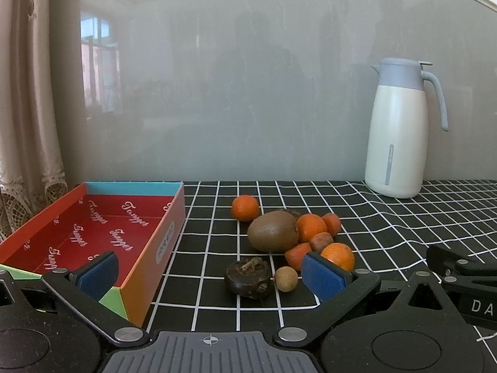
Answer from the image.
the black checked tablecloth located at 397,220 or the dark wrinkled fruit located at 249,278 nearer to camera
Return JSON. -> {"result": "dark wrinkled fruit"}
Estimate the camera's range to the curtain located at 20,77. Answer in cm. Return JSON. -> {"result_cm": 50}
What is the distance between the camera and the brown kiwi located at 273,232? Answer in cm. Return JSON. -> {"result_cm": 30}
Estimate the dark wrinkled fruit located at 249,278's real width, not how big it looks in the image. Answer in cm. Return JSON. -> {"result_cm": 5}
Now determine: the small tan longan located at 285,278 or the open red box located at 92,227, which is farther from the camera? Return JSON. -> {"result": "open red box"}
